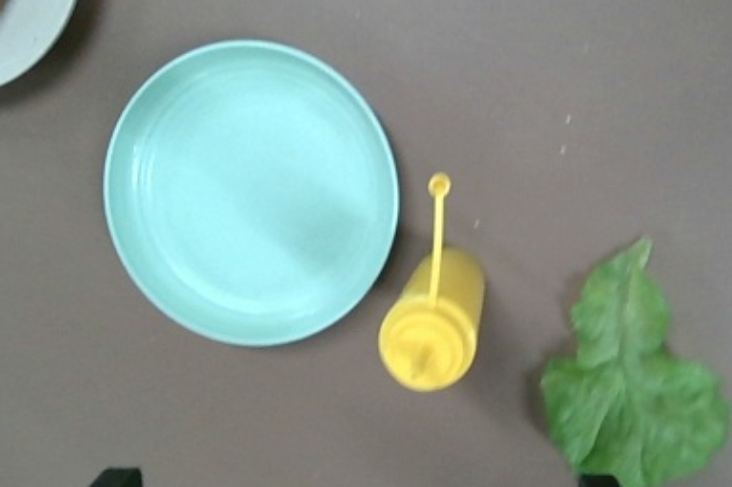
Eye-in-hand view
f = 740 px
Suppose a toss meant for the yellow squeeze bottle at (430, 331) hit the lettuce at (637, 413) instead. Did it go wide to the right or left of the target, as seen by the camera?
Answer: Right.
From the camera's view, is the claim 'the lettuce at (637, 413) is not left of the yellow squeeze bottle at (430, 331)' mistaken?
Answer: No.
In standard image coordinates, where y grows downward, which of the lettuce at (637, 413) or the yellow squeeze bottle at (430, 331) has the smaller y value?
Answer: The yellow squeeze bottle.
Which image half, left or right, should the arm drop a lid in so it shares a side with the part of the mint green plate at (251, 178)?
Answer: Left.
